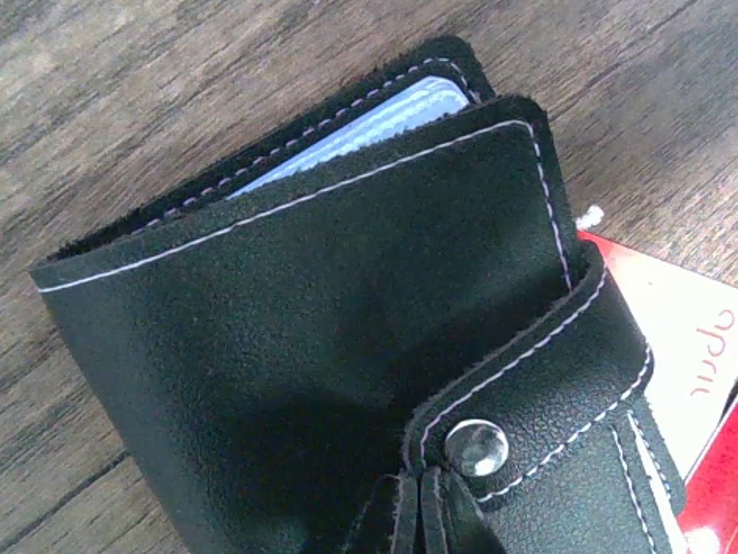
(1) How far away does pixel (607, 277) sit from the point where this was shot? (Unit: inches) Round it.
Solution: About 4 inches
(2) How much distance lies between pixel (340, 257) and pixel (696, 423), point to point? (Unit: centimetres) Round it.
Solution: About 9 centimetres
